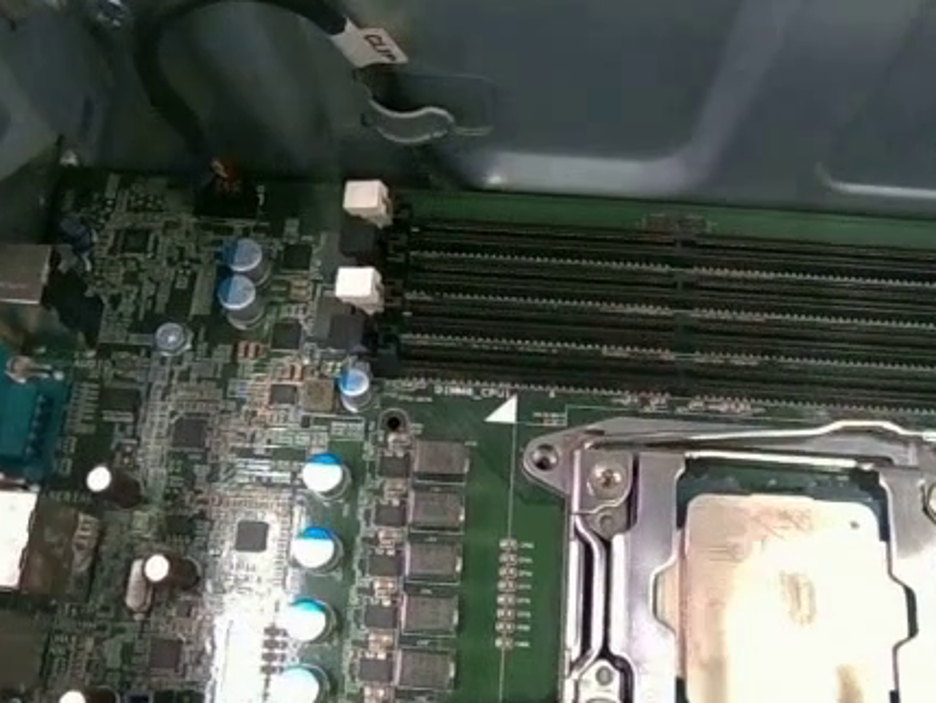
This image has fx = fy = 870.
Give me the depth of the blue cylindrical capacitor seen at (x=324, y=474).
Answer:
0.171 m
